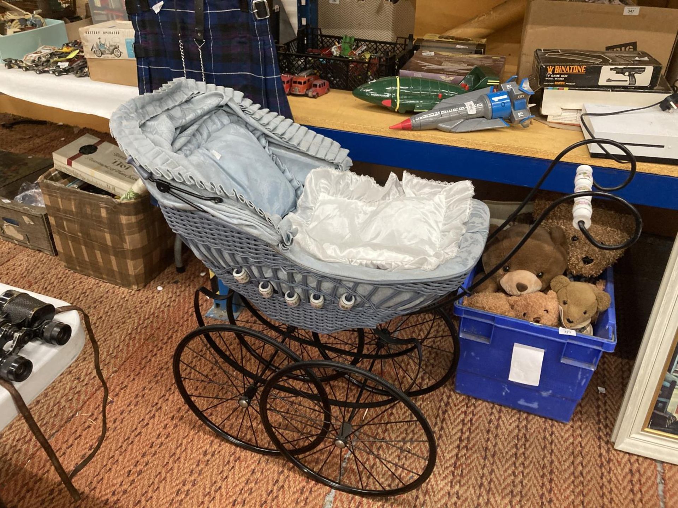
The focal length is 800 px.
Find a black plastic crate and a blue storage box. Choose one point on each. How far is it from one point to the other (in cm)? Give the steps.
Black plastic crate: at (342, 66), depth ≈ 222.5 cm
Blue storage box: at (556, 361), depth ≈ 187.2 cm
Offset in the image plane ≈ 91.8 cm
Depth offset = 222.5 − 187.2 = 35.3 cm
Distance = √(offset in the image plane² + depth offset²) = √(91.8² + 35.3²) = 98.4 cm
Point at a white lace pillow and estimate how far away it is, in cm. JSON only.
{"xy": [380, 219], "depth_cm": 178.5}
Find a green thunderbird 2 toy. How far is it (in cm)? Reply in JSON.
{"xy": [421, 90], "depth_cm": 205.6}
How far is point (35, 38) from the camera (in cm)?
250.8
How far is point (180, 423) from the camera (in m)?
1.959
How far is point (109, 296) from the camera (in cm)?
235.5
